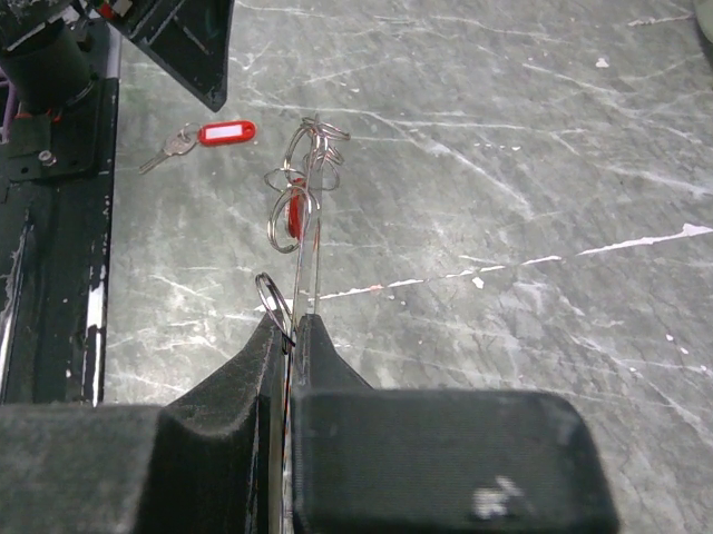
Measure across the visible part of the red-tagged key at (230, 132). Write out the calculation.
Actual size ~ 4.8 cm
Edges: (197, 135), (255, 130)
Size in pixels = sqrt((255 - 197)**2 + (135 - 130)**2) = 58 px
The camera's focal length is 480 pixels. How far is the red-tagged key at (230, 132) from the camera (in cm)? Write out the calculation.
Distance = focal length * actual size / size in pixels = 480 * 4.8 / 58 = 39.7 cm
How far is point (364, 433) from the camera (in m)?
0.032
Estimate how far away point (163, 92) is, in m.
0.436
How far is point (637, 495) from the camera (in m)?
0.263
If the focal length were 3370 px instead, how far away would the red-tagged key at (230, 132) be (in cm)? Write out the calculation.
Distance = focal length * actual size / size in pixels = 3370 * 4.8 / 58 = 278.9 cm
